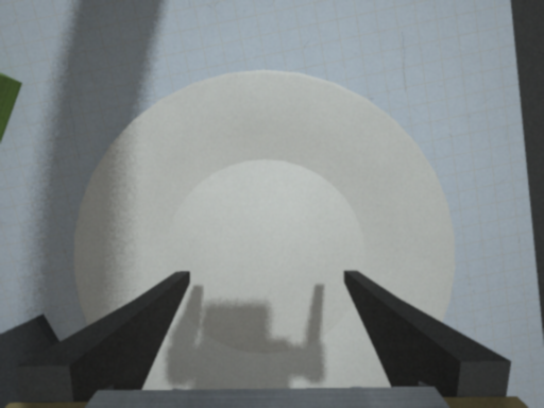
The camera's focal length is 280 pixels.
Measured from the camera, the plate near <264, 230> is 21 cm away.
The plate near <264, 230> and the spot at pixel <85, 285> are 13 cm apart.
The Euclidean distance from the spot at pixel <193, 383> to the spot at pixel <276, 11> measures 27 cm.
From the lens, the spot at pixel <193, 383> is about 21 cm away.
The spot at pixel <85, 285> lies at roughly 19 cm from the camera.
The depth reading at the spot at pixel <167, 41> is 20 cm.
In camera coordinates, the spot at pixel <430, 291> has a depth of 20 cm.
